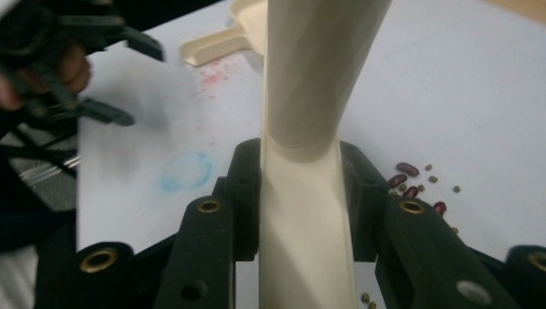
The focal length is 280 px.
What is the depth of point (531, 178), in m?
0.203
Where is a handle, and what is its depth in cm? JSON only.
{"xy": [204, 49], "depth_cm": 34.4}
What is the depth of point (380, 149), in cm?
23.9
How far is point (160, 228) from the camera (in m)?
0.230
